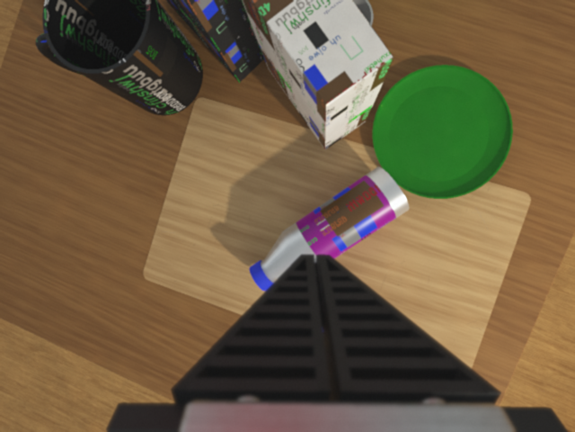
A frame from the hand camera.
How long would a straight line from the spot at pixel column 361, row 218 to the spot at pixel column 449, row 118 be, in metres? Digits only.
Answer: 0.153
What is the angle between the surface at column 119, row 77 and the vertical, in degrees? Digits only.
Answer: 0
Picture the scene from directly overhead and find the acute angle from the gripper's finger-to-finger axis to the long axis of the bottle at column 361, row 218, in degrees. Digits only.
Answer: 35
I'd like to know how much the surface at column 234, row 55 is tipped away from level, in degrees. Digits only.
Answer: 90
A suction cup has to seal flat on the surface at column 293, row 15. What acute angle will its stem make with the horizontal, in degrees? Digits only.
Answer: 90
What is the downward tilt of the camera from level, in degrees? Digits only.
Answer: 83
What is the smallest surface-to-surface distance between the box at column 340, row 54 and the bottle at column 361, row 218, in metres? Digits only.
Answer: 0.049
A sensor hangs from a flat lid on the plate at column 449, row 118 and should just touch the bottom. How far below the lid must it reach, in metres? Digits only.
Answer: 0.008
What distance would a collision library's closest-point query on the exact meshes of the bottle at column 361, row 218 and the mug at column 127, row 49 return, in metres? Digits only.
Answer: 0.186
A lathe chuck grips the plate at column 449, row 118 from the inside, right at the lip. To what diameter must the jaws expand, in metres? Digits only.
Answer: 0.136
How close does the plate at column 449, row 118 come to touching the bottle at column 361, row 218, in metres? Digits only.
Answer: 0.007
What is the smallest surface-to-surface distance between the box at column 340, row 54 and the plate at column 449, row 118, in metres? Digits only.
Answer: 0.008
